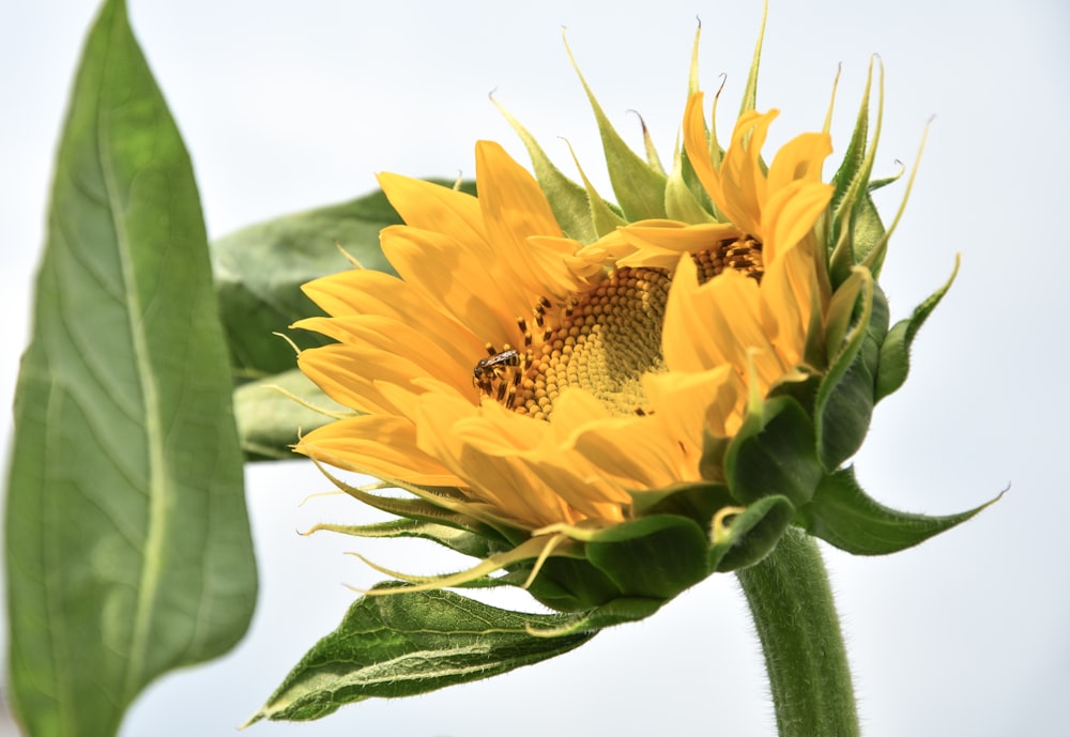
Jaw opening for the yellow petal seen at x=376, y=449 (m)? 0.011m
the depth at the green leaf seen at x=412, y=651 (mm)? 367mm
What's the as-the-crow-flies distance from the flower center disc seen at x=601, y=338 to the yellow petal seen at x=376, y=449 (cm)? 4.8cm
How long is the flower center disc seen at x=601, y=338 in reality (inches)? 2.2in
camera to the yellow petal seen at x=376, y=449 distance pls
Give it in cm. 34.0cm
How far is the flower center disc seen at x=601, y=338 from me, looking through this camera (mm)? 360mm
